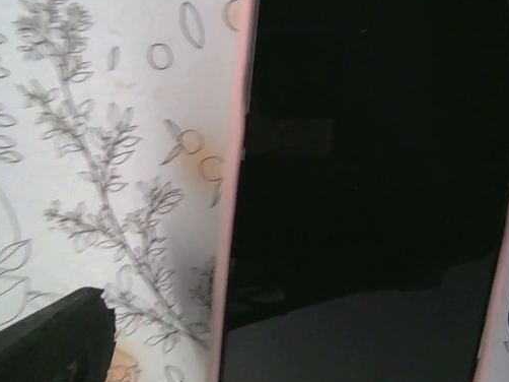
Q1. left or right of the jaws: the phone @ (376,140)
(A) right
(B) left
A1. (A) right

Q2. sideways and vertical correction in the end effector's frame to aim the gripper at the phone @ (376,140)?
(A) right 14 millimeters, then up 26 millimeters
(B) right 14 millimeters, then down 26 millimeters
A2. (A) right 14 millimeters, then up 26 millimeters

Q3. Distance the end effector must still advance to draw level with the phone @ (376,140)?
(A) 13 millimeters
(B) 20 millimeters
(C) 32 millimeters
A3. (C) 32 millimeters

